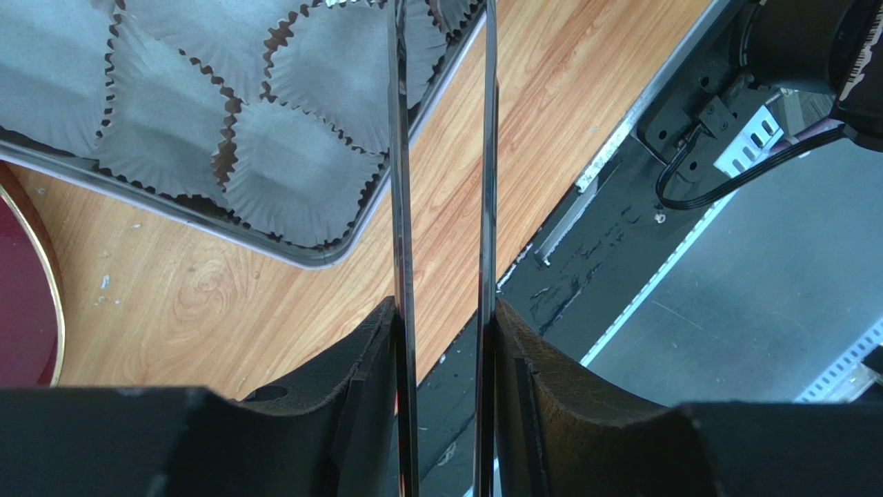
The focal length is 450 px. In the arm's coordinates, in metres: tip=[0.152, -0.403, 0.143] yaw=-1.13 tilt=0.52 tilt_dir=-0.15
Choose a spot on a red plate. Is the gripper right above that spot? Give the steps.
Red plate: at (32, 322)
Going straight down, the gripper lands at: (379, 190)
Gap right in the image ≈ -0.188 m
Gap up in the image ≈ -0.055 m
Image right, in the arm's axes = (cos(yaw), sin(yaw)) = (cos(-1.13), sin(-1.13)) = (0.427, -0.904)
Image up, in the arm's axes = (-sin(yaw), cos(yaw)) = (0.904, 0.427)
Move = gap right × image right + gap up × image up = -0.188 × (0.427, -0.904) + (-0.055) × (0.904, 0.427) = (-0.130, 0.146) m
Goal = tip + move = (0.152, -0.403) + (-0.130, 0.146) = (0.022, -0.257) m
Distance to move = √((-0.130)² + 0.146²) = 0.195 m
Lined up (within 0.02 m)? 0.195 ≥ 0.02, so no
